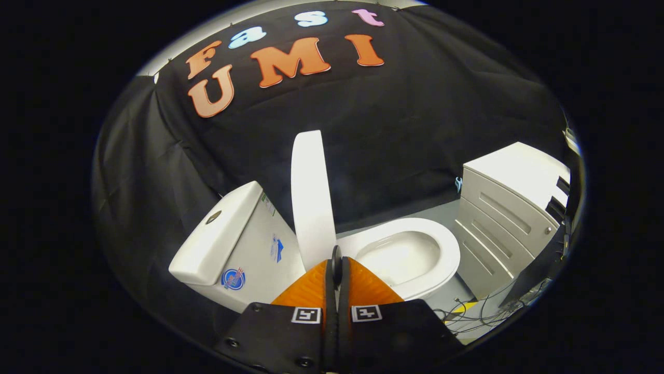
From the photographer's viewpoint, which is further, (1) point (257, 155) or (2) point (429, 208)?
(2) point (429, 208)

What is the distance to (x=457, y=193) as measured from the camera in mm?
1087

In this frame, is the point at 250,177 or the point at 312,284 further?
the point at 250,177

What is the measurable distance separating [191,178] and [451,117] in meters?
1.719

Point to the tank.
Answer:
[228, 234]

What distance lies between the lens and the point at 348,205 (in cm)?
113.0

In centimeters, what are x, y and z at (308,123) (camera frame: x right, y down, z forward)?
(-15.0, -42.6, 81.7)

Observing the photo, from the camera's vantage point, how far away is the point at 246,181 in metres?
0.973

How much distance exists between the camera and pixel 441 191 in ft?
3.623

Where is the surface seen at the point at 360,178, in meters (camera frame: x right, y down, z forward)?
(0.146, -0.105, 1.027)

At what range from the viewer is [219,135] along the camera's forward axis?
2.567 feet

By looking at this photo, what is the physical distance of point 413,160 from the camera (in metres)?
0.975

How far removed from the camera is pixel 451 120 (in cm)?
81.6

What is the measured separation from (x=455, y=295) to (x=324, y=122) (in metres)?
1.146

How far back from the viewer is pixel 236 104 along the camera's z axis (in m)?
0.694

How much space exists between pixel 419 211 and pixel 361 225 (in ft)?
1.456

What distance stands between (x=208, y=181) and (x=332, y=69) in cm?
108.0

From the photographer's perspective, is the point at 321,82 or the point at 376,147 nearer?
the point at 321,82
